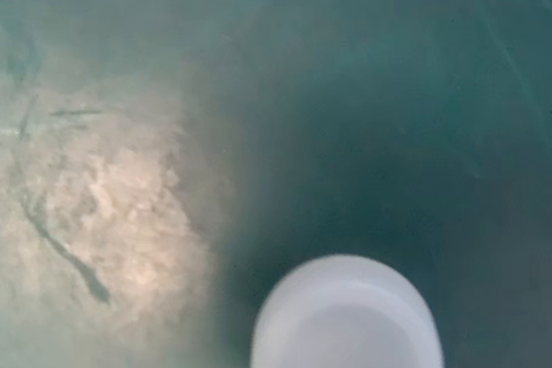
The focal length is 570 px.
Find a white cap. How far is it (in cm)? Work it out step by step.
Position in the image: (343, 343)
Edge pixels: (251, 364), (443, 364)
Span in the image = 443 - 251 = 192 px
Real span ≈ 4.0 cm
Depth = focal length × real span / span in the image = 570 × 4.0 / 192 = 11.9 cm
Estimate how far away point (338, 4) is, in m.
0.12
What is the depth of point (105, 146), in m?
0.12
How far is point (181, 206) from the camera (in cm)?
12.5
